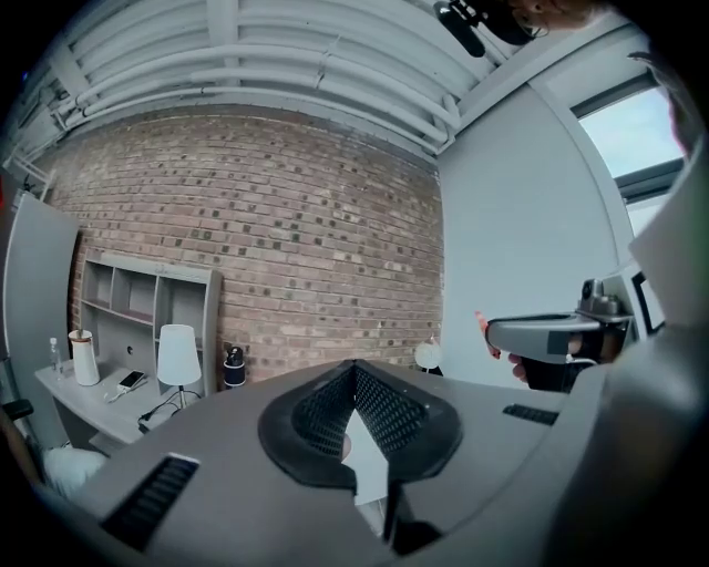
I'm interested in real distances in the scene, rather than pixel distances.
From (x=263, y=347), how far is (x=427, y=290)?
1.030 meters

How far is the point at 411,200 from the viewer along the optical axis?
109.9 cm

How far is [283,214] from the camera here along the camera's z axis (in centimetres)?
78.2

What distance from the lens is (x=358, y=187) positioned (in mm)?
951

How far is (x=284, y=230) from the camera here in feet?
2.560

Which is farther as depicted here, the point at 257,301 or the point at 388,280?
the point at 388,280

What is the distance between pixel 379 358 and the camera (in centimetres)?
91.0

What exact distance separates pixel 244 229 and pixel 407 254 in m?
0.936

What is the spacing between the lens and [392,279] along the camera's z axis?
0.984m

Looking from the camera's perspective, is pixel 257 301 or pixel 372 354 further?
pixel 372 354

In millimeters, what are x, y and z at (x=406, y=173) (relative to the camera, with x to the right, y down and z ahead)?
(410, -809, 1111)

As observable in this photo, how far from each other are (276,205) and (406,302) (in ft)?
3.020

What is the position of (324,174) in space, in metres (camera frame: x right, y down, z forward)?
(-0.161, -0.617, 0.876)

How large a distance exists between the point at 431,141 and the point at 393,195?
62.0 centimetres

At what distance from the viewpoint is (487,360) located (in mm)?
762

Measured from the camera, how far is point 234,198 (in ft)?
2.279

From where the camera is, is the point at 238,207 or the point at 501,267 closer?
the point at 238,207

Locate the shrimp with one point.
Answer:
(483, 331)
